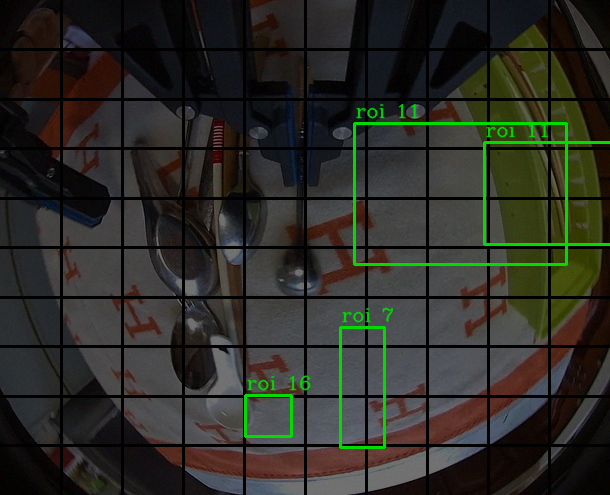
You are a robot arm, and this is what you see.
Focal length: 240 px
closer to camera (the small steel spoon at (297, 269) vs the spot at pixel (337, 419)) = small steel spoon at (297, 269)
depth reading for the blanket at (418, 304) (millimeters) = 135
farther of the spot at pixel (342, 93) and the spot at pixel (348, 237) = spot at pixel (348, 237)
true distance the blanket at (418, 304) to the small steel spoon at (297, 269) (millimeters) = 81
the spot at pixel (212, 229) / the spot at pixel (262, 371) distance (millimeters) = 107
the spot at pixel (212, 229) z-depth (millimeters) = 118
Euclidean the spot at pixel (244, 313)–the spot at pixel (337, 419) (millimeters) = 123
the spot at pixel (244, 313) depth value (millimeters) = 142
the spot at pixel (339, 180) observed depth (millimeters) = 128
